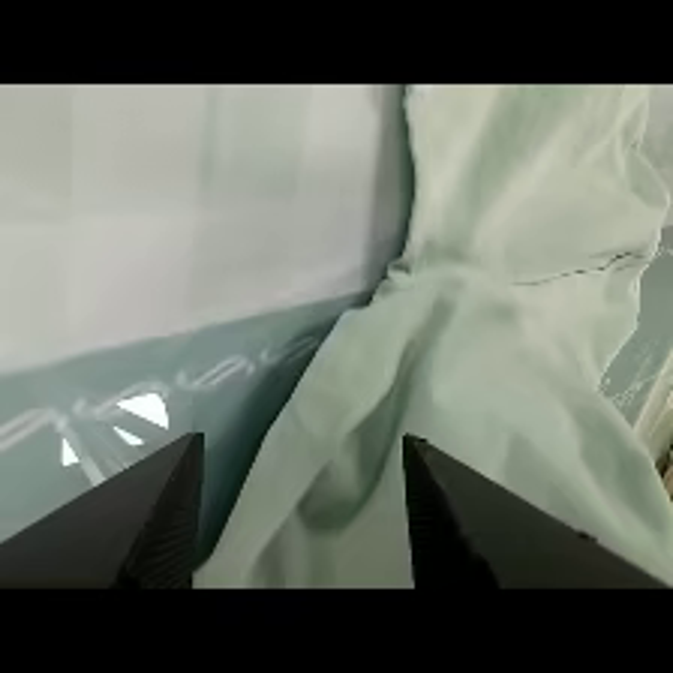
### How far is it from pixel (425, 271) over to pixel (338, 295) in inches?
around 2.1 inches

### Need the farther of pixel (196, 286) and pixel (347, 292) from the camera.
pixel (347, 292)

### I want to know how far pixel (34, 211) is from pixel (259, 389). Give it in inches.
around 4.5 inches

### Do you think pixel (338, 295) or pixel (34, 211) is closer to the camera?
pixel (34, 211)

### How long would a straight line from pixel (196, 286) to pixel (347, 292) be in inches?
around 2.9 inches

